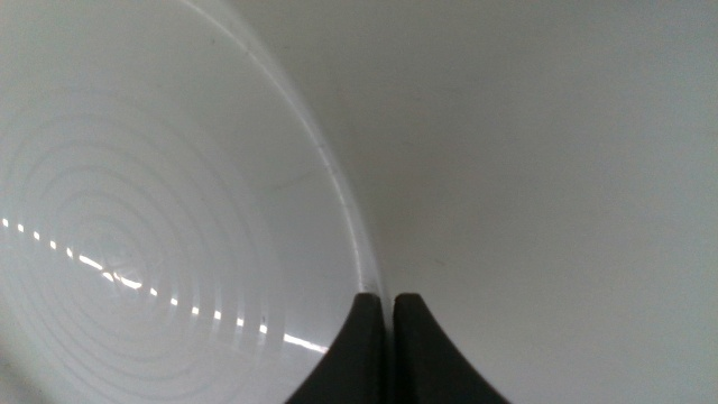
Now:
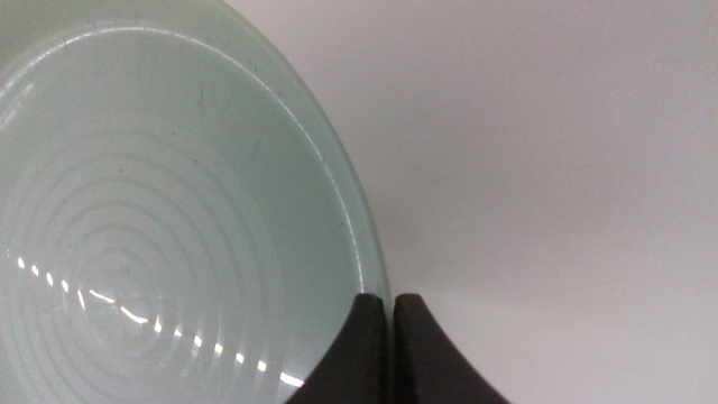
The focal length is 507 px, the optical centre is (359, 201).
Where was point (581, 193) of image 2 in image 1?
out of view
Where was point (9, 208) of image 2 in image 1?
out of view
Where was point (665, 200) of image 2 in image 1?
out of view
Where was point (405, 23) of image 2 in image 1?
out of view
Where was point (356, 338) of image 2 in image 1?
on the gripper
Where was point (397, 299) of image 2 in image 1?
on the gripper
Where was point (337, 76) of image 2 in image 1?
out of view
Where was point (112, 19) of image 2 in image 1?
out of view
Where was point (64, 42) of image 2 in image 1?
out of view
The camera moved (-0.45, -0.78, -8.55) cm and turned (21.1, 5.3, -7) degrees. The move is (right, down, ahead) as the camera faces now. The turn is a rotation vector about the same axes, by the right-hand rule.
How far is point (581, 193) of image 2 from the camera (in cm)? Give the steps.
Match in image 1: out of view, so can't triangulate
Estimated depth ≈ 25.9 cm
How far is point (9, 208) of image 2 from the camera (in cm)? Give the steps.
Match in image 1: out of view, so can't triangulate
Estimated depth ≈ 15.5 cm
